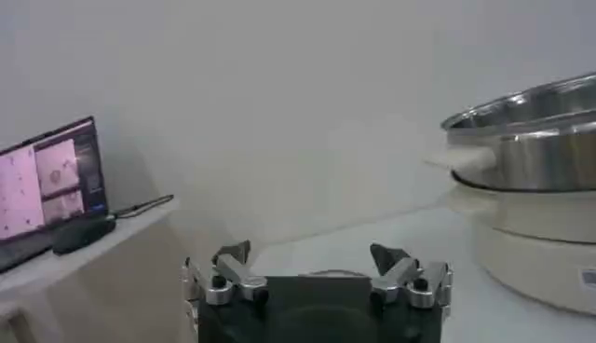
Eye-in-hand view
**Estimate depth: the point at (461, 315). In centimetres, please.**
38.7 cm

**which of the point at (97, 195) and the point at (149, 248) does the camera see from farther away**
the point at (149, 248)

**Of the point at (333, 270) and the point at (482, 216), which is a longer way from the camera?**
the point at (333, 270)

**Looking at this photo, is the point at (86, 142) farther from the camera than the point at (528, 83)? True or false?**
true

**What's the straight distance from the point at (86, 142) over to the point at (461, 315)? In centimetres, please.**
84.2 cm

**How far would I have to move to get from the point at (97, 195) to the point at (333, 270) in a straight line? In centimetres, please.**
57.6 cm

